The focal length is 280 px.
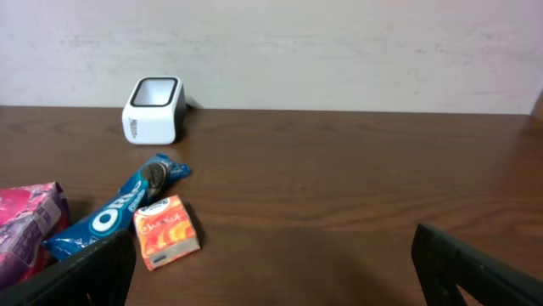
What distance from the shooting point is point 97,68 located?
577mm

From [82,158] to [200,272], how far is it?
0.312 m

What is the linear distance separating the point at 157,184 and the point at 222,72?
1.015ft

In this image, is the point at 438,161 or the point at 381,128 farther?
the point at 381,128

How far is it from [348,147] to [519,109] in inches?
16.75

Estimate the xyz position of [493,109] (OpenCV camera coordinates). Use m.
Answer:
(0.484, -0.092, 0.587)

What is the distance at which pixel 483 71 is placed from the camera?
549mm

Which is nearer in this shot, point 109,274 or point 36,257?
point 109,274

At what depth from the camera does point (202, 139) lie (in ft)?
1.630

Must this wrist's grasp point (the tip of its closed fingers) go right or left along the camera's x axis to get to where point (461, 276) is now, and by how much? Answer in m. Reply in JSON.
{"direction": "right", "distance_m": 0.051}

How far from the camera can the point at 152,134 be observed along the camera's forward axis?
46.5 centimetres

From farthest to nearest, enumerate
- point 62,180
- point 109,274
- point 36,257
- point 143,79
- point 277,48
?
point 277,48 > point 143,79 > point 62,180 > point 36,257 > point 109,274

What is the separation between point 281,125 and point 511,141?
0.418 meters

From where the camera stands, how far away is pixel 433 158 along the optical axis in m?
0.444

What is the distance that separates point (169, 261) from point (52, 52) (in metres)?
0.554

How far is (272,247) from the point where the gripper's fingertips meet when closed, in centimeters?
20.9

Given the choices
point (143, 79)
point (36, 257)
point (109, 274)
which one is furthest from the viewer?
point (143, 79)

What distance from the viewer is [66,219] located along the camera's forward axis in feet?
1.005

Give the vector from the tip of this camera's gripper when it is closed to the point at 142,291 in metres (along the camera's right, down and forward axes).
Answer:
(-0.115, 0.093, 0.155)

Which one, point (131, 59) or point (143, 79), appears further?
point (131, 59)

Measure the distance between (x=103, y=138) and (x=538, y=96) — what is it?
0.870m

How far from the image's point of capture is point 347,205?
34.9 cm

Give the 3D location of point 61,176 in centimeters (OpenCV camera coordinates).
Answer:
(-30.5, 3.6, 40.0)

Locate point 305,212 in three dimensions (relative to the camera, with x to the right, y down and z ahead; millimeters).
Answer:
(45, 74, 338)

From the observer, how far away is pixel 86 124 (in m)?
0.546

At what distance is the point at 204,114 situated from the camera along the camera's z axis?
588 mm

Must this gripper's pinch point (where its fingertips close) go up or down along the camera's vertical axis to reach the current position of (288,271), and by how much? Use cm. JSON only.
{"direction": "down", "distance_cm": 8.2}
